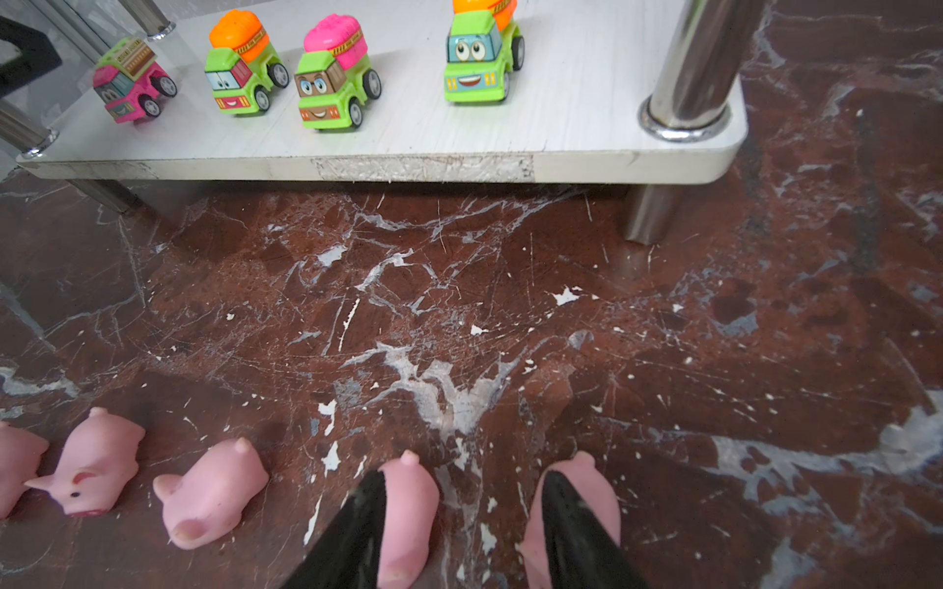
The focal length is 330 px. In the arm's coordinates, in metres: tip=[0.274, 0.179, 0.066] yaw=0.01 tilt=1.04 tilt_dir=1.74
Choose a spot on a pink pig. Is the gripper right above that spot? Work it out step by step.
Pink pig: at (577, 469)
Where the gripper would land: (490, 496)
Gap right in the picture ≈ 0.036 m
Gap up in the picture ≈ 0.007 m
Picture right, in the arm's axes = (cos(yaw), sin(yaw)) = (cos(0.01), sin(0.01)) = (1.000, 0.010)
Picture up, in the arm's axes = (-sin(yaw), cos(yaw)) = (-0.010, 1.000)
Move = gap right * picture right + gap up * picture up = 0.036 * (1.000, 0.010) + 0.007 * (-0.010, 1.000) = (0.036, 0.007) m
Target = tip + move = (0.274, 0.179) + (0.036, 0.007) = (0.310, 0.186) m
Distance to move = sqrt(0.036^2 + 0.007^2) = 0.037 m
Lined up (within 0.02 m)? 0.037 >= 0.02, so no
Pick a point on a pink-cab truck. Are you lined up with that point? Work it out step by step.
Pink-cab truck: at (129, 82)
Where the gripper would land: (490, 496)
Gap right in the picture ≈ -0.225 m
Gap up in the picture ≈ 0.236 m
Picture right, in the arm's axes = (cos(yaw), sin(yaw)) = (cos(0.01), sin(0.01)) = (1.000, 0.010)
Picture up, in the arm's axes = (-sin(yaw), cos(yaw)) = (-0.010, 1.000)
Move = gap right * picture right + gap up * picture up = -0.225 * (1.000, 0.010) + 0.236 * (-0.010, 1.000) = (-0.227, 0.234) m
Target = tip + move = (0.274, 0.179) + (-0.227, 0.234) = (0.047, 0.413) m
Distance to move = sqrt((-0.227)^2 + 0.234^2) = 0.326 m
Lined up (within 0.02 m)? 0.326 >= 0.02, so no
